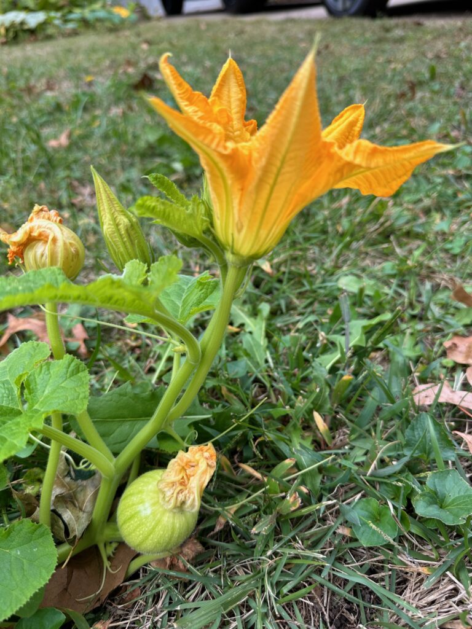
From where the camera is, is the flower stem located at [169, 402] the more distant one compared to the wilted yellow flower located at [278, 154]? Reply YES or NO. YES
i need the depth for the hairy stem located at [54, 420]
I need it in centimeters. 37.8 centimeters or so.
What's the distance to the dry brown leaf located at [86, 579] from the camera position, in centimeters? I'd say 39.2 centimeters.
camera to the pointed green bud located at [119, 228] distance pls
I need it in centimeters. That's 35.6 centimeters.
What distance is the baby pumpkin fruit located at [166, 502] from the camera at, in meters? Close to 0.364 meters.
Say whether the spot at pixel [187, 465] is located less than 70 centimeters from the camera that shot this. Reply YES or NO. YES
